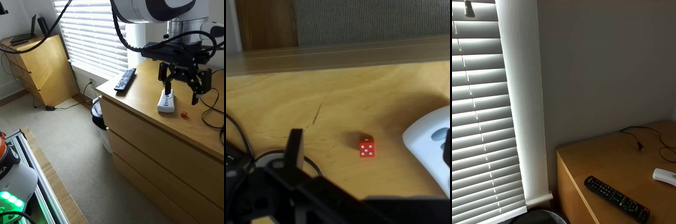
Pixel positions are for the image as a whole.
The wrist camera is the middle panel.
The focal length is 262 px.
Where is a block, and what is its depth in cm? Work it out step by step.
Position in the image: (367, 148)
Edge pixels: (366, 135), (366, 157)
Apparent size = 157 - 135 = 22 px
Actual size ≈ 2.2 cm
Depth = focal length * actual size / apparent size = 262 * 2.2 / 22 = 26.2 cm
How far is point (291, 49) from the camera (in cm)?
85.5
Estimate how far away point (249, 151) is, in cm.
27.5
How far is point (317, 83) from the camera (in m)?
0.251
